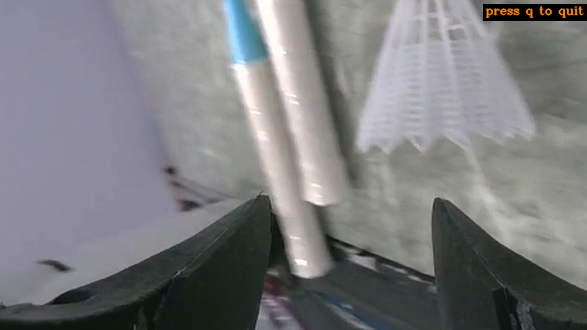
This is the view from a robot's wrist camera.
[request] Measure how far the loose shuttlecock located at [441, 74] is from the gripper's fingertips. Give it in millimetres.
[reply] 50 millimetres.
